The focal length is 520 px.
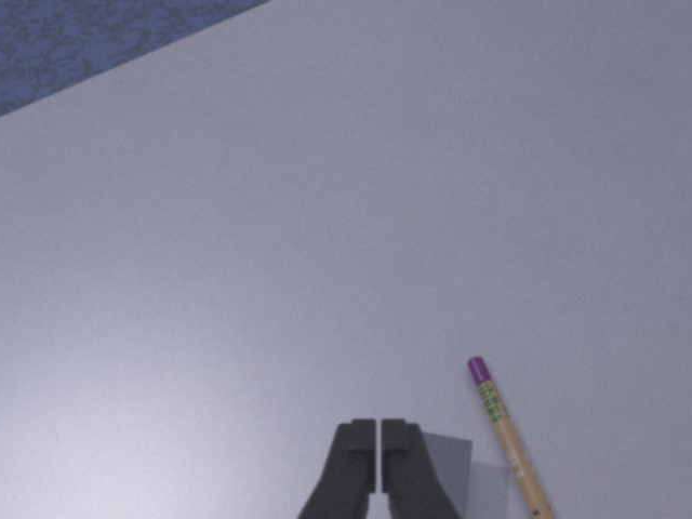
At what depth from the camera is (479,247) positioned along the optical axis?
0.322m

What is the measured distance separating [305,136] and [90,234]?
0.540 feet

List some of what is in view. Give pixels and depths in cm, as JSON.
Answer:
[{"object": "pen", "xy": [509, 440], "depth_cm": 24.3}]

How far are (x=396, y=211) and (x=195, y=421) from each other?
175 mm

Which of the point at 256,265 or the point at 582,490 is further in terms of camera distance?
the point at 256,265

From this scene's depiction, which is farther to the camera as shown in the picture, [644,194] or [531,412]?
[644,194]

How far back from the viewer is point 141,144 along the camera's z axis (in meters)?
0.413

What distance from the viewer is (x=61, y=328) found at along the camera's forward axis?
0.319m

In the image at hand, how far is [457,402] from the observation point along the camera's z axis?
0.871 ft

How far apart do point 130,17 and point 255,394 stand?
2545 millimetres

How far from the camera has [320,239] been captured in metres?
0.339

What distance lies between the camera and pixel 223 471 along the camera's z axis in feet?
0.849

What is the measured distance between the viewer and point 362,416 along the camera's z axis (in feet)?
0.875

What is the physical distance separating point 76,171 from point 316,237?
0.198 meters

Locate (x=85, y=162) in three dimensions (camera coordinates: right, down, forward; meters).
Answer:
(-0.195, -0.073, 0.406)

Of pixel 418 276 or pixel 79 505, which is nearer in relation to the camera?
pixel 79 505

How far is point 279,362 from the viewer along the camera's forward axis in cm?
29.0

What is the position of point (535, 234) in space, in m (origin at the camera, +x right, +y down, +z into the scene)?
(0.120, -0.016, 0.323)
